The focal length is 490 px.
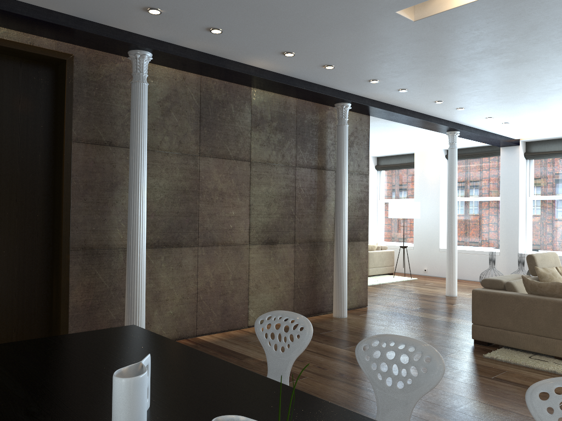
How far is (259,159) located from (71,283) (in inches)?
102

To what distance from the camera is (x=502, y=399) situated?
362 centimetres

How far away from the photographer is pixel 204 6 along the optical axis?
12.7ft

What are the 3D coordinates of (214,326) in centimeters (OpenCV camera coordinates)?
(-76, 132, 552)

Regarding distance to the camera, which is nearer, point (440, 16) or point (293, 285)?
point (440, 16)

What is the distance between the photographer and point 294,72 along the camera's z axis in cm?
557

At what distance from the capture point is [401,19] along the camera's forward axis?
13.3 ft

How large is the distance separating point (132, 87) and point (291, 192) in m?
2.47

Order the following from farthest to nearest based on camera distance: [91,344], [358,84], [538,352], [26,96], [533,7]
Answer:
[358,84] → [538,352] → [26,96] → [533,7] → [91,344]

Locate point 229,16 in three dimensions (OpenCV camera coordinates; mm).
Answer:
(-431, -1611, 4041)

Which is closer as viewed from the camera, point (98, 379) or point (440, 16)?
point (98, 379)

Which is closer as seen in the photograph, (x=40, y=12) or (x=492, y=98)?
(x=40, y=12)

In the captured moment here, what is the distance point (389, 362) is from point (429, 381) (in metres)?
0.19

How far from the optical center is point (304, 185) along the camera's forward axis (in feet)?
21.3

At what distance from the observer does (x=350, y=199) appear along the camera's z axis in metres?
7.11

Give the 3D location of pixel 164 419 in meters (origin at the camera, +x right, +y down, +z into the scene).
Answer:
(-0.35, 0.62, 1.44)

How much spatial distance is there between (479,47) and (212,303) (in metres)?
3.84

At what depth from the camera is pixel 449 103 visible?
22.7 feet

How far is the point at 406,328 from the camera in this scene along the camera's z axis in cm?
594

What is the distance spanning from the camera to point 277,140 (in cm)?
616

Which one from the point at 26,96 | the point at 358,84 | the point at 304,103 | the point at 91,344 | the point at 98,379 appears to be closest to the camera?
the point at 98,379

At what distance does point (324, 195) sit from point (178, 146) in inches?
91.9

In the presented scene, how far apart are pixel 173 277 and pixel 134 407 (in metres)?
3.95
